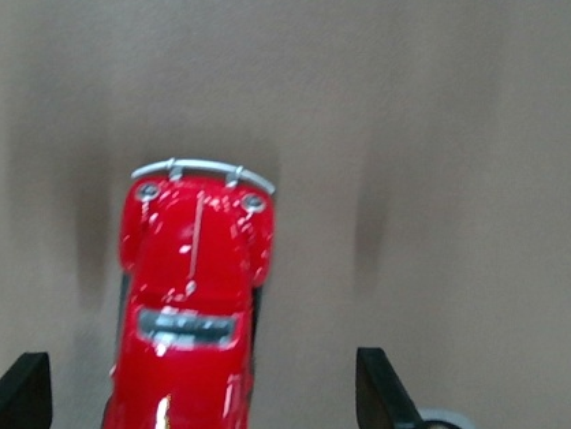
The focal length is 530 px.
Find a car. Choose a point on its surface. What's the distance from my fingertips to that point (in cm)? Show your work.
Where the fingertips would meet: at (206, 361), depth ≈ 16.4 cm
Car: at (197, 231), depth ≈ 14.1 cm
Ahead = object depth − fingertip depth = 14.1 − 16.4 = -2.3 cm
Right of the fingertips ≈ -0.1 cm
Down from the fingertips ≈ -4.4 cm
Straight-line distance = √(ahead² + right² + down²) = √((-2.3)² + (-0.1)² + (-4.4)²) = 5.0 cm
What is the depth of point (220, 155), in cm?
16.9
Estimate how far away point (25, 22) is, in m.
0.162
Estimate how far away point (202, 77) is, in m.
0.166
